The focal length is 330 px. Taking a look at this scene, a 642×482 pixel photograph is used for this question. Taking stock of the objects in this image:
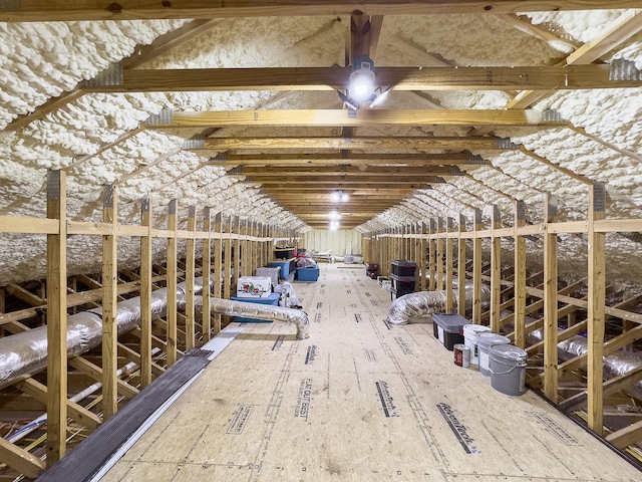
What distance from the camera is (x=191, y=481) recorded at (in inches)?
67.1

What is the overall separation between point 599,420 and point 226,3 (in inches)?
125

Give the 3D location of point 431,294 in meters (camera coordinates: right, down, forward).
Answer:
(1.65, 0.80, 4.88)

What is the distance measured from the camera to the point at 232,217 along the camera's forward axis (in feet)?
17.4

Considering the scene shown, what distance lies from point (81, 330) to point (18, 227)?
1531 mm

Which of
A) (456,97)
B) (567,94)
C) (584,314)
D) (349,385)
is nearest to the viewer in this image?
(567,94)

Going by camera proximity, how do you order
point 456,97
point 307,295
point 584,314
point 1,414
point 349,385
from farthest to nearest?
point 307,295 → point 584,314 → point 1,414 → point 349,385 → point 456,97

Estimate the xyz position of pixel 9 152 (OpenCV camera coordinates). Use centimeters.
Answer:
(-172, -49, 182)

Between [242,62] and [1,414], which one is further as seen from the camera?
[1,414]

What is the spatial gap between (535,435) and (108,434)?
272cm

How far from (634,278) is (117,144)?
17.8 ft

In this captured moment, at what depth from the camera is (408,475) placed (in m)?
1.76

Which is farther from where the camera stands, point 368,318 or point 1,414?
point 368,318

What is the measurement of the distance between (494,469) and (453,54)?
2339mm

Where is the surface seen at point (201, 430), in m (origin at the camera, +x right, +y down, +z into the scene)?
(-0.78, 1.24, 2.15)

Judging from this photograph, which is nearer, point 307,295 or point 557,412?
point 557,412

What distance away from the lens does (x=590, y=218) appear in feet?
7.31

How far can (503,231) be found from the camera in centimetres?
339

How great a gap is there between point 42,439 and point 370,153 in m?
4.16

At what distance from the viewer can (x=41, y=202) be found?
246 centimetres

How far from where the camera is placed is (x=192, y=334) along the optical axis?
3.75 meters

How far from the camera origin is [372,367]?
3.21m

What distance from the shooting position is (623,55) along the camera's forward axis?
57.9 inches
